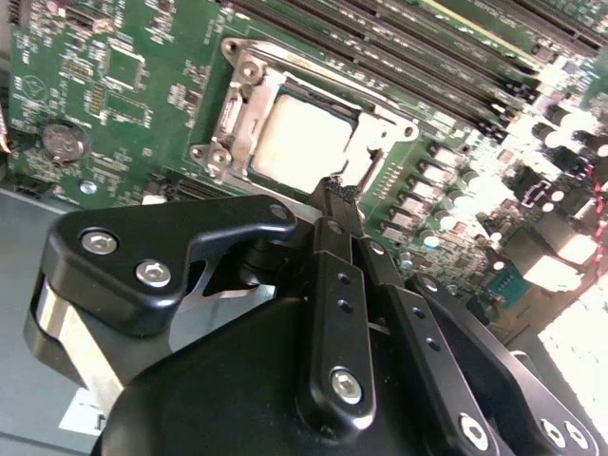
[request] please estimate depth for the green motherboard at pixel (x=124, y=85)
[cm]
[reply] 18.3 centimetres
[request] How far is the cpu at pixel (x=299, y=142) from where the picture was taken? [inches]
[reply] 7.3 inches
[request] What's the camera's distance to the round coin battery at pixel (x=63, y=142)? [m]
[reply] 0.193 metres
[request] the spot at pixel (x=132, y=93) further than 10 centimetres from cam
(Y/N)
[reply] Y
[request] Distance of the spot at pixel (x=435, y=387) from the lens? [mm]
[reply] 71 millimetres
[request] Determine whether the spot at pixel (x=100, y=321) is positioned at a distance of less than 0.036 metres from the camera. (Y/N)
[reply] N
